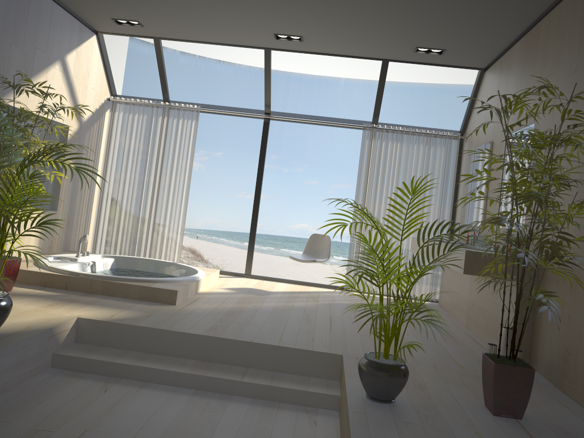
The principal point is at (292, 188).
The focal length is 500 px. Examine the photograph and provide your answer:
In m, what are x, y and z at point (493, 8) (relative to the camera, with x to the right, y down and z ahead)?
(1.65, -1.48, 4.14)

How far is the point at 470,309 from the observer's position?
473cm

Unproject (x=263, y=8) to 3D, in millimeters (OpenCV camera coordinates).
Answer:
(-269, -1687, 4720)

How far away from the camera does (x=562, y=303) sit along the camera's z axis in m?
3.24

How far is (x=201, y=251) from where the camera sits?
53.4 ft

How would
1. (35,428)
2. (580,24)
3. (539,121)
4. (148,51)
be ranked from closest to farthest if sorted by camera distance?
(35,428) → (580,24) → (539,121) → (148,51)

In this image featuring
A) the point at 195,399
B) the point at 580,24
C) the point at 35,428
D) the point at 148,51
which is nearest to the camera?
the point at 35,428

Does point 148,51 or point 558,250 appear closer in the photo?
point 558,250

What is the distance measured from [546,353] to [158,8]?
4.52 meters

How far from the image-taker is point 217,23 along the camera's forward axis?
5.27 m

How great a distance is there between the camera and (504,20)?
4347 mm

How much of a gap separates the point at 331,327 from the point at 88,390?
1943mm

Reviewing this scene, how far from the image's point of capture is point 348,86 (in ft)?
55.1

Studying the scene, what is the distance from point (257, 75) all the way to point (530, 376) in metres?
15.2

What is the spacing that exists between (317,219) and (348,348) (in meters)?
13.1

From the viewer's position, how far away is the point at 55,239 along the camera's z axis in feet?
18.6

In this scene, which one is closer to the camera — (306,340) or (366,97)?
(306,340)

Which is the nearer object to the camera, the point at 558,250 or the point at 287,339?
the point at 558,250

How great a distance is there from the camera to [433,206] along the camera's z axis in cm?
620

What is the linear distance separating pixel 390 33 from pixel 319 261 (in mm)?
2550

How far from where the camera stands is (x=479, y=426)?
2388 mm

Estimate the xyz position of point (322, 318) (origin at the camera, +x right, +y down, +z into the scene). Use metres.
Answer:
(0.27, 1.14, 4.45)

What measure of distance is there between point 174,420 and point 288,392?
0.74 meters
